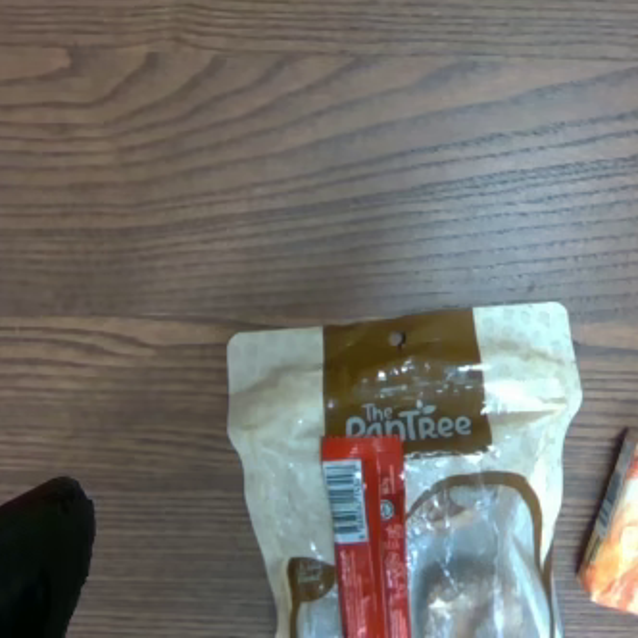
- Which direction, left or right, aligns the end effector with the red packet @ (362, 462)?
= left
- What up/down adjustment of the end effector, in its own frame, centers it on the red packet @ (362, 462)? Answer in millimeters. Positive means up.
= -101
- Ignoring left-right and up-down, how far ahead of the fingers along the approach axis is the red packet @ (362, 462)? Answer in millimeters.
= 127
